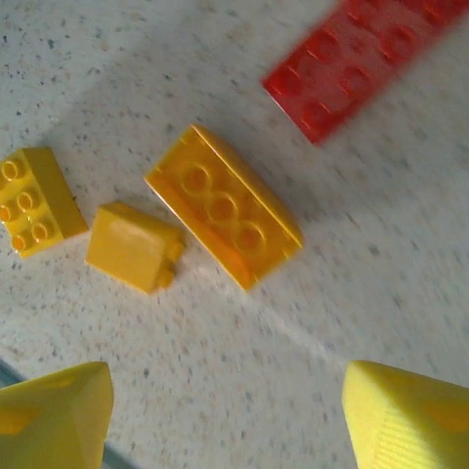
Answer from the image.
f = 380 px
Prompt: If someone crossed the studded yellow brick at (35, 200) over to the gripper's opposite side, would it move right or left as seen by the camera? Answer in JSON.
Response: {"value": "right"}

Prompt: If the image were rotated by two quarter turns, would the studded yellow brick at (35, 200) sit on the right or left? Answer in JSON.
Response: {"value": "right"}

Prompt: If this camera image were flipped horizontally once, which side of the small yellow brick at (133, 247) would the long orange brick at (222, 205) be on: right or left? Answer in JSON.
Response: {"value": "left"}

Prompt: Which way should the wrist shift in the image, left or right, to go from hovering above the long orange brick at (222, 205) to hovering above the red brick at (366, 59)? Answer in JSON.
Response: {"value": "right"}

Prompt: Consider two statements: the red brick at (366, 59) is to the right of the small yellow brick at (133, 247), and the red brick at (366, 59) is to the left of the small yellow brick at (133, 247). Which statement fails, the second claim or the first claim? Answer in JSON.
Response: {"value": "the second claim"}

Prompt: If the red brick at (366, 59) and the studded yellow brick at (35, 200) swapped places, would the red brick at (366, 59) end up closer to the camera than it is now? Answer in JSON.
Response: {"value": "no"}

